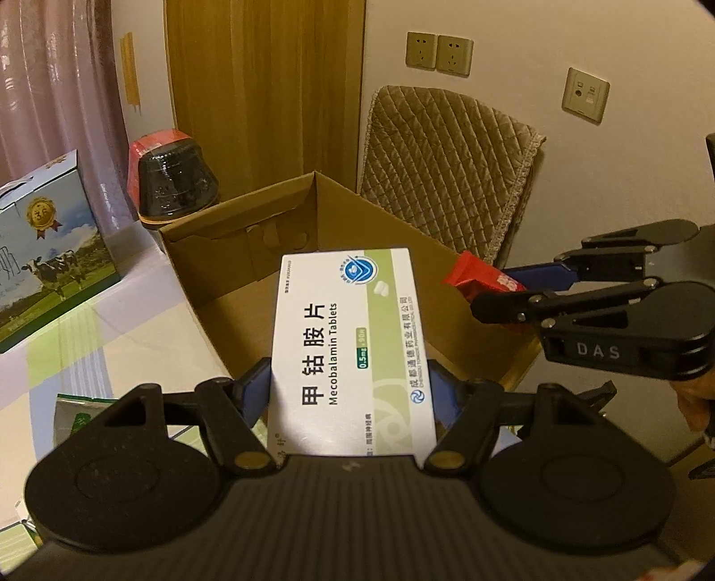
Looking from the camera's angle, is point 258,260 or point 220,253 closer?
point 220,253

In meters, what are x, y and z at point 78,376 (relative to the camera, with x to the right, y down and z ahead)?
(-0.343, 0.108, 0.301)

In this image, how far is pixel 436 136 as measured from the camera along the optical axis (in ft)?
2.056

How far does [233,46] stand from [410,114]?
39.6 centimetres

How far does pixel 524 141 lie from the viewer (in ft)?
1.677

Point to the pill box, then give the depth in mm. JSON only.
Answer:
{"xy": [353, 349], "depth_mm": 148}

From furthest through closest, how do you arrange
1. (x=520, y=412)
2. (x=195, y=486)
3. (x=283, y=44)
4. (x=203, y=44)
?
(x=283, y=44), (x=203, y=44), (x=520, y=412), (x=195, y=486)

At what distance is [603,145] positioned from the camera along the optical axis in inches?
17.40

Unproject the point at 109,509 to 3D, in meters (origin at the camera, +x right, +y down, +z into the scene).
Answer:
(-0.044, 0.039, 0.037)

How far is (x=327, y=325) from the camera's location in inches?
6.13

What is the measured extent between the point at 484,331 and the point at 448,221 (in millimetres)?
441

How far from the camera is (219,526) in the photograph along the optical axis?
0.138 feet

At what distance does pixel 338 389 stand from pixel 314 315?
3.9cm

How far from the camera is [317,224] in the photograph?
0.447 metres

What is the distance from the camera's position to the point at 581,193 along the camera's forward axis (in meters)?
0.526

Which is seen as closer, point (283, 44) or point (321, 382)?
point (321, 382)

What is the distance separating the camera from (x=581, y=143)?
475 millimetres

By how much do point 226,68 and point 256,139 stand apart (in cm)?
18.0
